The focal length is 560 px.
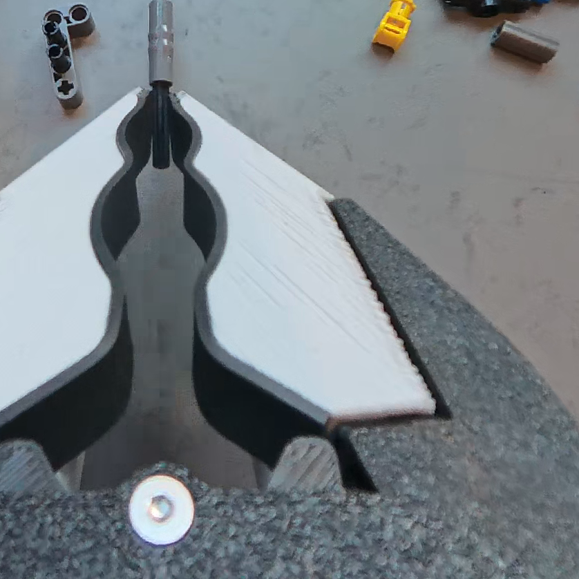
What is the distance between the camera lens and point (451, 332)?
8.4 cm

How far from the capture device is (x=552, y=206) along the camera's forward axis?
17.2cm

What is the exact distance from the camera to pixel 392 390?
7.6cm

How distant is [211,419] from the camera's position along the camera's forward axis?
83mm

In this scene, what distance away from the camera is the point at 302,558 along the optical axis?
57mm

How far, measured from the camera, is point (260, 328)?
0.078 m

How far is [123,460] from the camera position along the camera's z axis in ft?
0.495

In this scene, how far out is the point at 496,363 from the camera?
0.081m

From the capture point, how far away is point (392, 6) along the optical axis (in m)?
0.165
